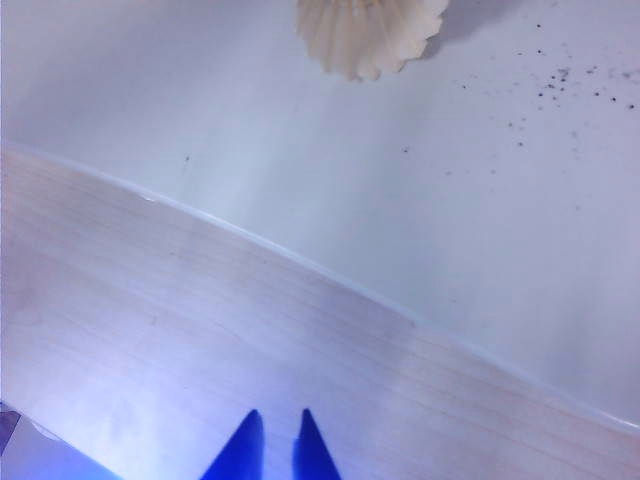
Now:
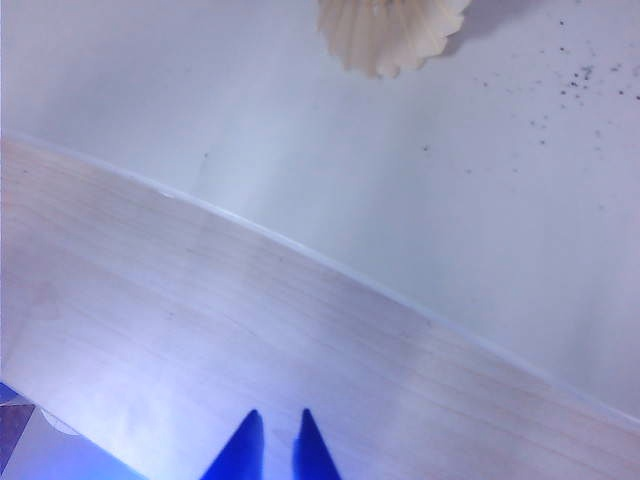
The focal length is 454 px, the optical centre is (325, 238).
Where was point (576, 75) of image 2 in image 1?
[553, 77]
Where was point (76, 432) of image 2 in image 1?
[60, 439]
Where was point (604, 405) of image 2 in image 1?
[583, 403]
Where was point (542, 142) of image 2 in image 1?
[520, 144]
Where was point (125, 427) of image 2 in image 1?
[110, 434]
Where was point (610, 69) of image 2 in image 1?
[586, 71]
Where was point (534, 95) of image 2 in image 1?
[512, 97]
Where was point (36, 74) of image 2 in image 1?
[16, 78]
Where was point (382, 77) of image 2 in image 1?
[363, 80]
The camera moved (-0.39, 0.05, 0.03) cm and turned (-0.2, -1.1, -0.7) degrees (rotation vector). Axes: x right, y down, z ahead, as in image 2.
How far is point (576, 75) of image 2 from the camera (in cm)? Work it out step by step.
In image 1: (553, 77)
Lens distortion: small
Corrected for the turn = (553, 77) rotated by (0.2, 1.1, 0.7) degrees = (566, 76)
Shift in x = 566 - 576 = -10 px
Pixels from centre = 566 - 325 = 241 px
Depth = (focal length × move right - pixels from centre × move ahead) / shift = (454 × (-0.39) - 241 × 0.03) / (-10) = (-177.06 - 7.23) / (-10) = -184.29 / (-10) = 18.4 cm
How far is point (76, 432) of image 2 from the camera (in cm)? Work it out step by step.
In image 1: (60, 439)
Lens distortion: small
Corrected for the turn = (60, 439) rotated by (0.2, 1.1, 0.7) degrees = (70, 432)
Shift in x = 70 - 76 = -6 px, too small to triangulate
Depth by eye ≈ 28.2 cm
